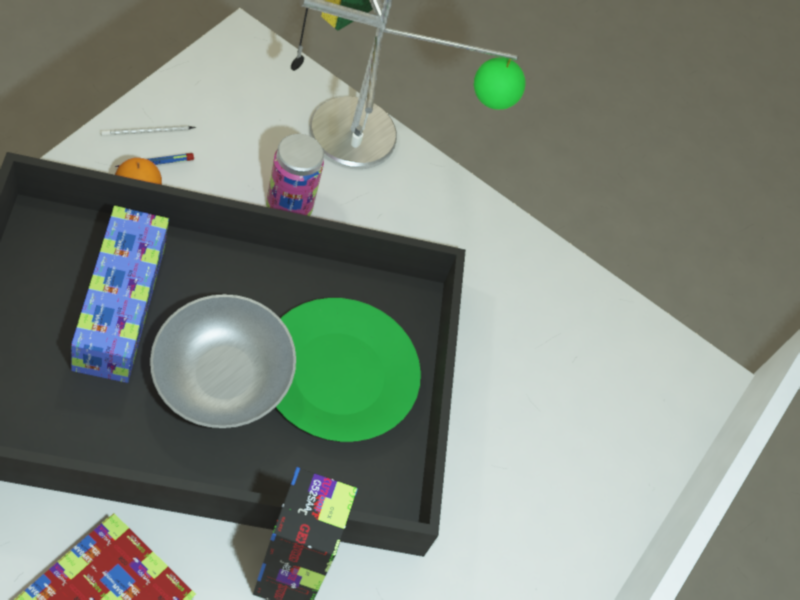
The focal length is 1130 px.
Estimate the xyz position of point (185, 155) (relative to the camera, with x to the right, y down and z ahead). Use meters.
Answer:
(-0.296, -0.200, 1.563)

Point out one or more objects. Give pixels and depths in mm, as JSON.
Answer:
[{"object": "plate", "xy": [348, 370], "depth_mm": 1446}, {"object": "bowl", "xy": [223, 361], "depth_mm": 1400}]

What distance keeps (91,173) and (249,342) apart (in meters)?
0.297

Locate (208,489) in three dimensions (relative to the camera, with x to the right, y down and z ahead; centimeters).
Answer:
(-21.2, 21.0, 125.6)

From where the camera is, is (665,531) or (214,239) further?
(214,239)

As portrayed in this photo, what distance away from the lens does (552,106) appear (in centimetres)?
273.9

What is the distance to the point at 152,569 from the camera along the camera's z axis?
1.240m

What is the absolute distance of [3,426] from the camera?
1.319m

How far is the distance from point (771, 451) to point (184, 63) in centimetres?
145.5

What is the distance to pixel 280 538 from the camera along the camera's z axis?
111.3 cm

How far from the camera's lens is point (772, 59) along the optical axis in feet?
9.815

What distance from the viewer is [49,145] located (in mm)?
2380

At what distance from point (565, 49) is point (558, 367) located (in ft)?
5.000

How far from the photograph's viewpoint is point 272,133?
1627 mm

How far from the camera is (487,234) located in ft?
5.293

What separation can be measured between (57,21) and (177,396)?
4.918 feet

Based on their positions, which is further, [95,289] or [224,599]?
[95,289]

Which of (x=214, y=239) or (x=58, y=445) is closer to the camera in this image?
(x=58, y=445)
